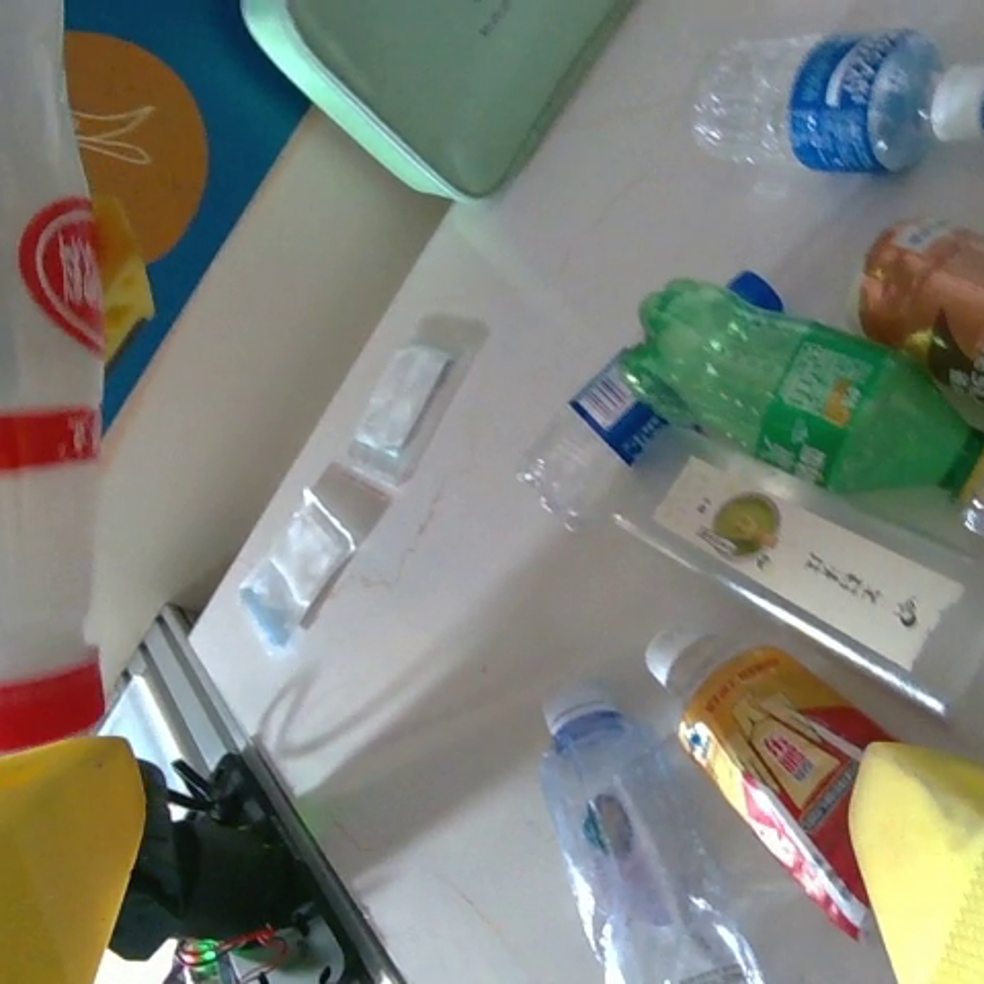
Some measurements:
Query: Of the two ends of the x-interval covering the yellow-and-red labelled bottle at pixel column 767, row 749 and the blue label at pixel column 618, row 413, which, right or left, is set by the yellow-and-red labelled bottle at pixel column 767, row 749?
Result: right
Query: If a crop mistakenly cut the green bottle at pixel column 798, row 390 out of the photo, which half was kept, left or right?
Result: left
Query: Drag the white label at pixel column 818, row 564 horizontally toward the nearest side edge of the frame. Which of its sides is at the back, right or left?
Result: left
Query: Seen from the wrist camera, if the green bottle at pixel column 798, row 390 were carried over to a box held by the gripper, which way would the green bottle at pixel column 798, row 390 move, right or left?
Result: left
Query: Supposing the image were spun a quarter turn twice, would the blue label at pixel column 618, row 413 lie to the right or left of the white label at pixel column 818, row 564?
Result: right
